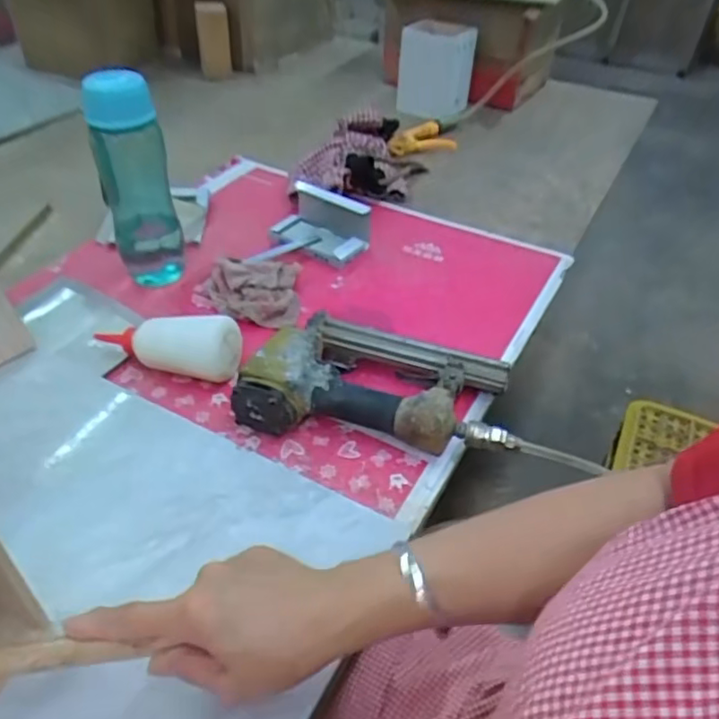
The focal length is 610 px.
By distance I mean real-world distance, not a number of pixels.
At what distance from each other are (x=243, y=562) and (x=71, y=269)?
1.828ft

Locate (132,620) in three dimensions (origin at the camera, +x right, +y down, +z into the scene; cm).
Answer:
(-13.1, 15.0, 35.3)

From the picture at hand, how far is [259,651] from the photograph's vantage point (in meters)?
0.332

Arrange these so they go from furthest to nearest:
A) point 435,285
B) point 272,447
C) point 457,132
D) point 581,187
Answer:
point 457,132, point 581,187, point 435,285, point 272,447

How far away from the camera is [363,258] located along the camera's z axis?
2.644 ft

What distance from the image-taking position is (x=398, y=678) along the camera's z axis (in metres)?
0.474

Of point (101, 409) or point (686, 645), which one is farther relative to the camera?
point (101, 409)

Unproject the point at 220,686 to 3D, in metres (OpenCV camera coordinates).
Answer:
(-0.078, 0.183, 0.344)

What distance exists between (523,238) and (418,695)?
0.616m

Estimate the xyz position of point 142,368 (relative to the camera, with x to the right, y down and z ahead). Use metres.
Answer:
(-0.226, 0.010, 0.638)

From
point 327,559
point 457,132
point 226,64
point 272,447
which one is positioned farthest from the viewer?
point 226,64

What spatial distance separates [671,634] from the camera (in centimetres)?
17.9

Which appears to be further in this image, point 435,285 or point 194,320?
point 435,285

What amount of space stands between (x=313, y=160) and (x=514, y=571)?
31.24 inches

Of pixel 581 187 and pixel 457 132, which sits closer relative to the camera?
pixel 581 187

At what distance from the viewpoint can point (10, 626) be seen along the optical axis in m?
0.412

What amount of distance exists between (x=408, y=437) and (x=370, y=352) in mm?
124

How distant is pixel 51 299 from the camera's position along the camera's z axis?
71.4 centimetres

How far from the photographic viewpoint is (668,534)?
0.237 meters

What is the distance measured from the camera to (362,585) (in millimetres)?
359

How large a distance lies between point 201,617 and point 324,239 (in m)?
0.579

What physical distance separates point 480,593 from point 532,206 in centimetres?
73.9

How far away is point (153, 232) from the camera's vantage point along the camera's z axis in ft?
2.419
